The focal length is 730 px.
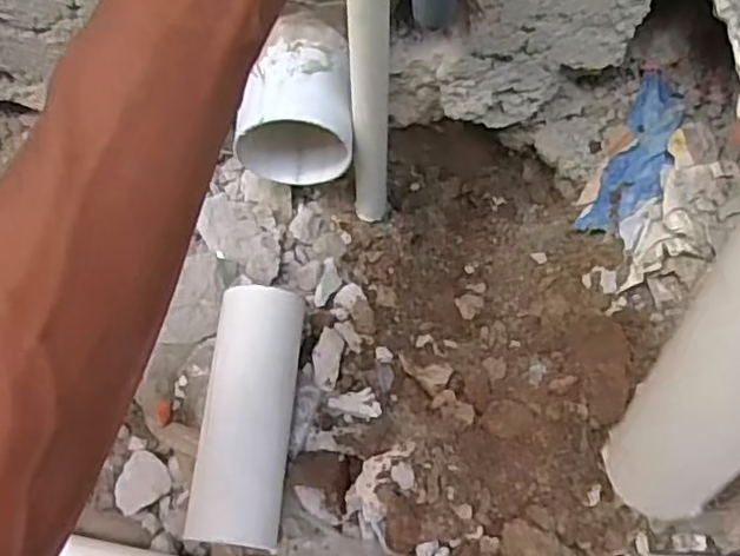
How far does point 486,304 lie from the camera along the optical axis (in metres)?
0.630

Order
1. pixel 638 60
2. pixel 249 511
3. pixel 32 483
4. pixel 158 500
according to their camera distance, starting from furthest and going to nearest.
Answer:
pixel 638 60, pixel 158 500, pixel 249 511, pixel 32 483

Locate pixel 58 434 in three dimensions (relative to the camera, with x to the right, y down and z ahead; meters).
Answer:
(-0.084, 0.042, 0.195)

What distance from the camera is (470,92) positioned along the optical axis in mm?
595

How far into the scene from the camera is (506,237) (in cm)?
68.7

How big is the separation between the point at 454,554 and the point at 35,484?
33.3 centimetres

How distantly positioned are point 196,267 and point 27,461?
15.33 inches

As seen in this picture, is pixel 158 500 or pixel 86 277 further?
pixel 158 500

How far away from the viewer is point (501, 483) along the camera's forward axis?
48.9cm

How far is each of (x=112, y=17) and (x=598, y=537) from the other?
433 millimetres

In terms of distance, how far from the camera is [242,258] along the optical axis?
0.586 m

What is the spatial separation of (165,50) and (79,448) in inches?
4.49

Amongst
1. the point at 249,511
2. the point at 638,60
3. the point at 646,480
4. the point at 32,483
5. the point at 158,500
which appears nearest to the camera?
the point at 32,483

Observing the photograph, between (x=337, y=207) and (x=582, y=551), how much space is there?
34.1cm

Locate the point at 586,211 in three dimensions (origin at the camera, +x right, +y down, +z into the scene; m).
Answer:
(0.179, -0.055, 0.601)

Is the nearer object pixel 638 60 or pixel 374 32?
pixel 374 32

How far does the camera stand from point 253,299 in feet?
1.638

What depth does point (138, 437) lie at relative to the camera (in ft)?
1.836

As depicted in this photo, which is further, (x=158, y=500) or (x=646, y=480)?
(x=158, y=500)

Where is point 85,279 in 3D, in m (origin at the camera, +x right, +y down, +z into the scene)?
(-0.076, 0.000, 0.195)

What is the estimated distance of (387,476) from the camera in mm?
478

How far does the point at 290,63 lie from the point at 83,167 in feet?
1.164

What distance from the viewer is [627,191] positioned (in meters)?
0.605
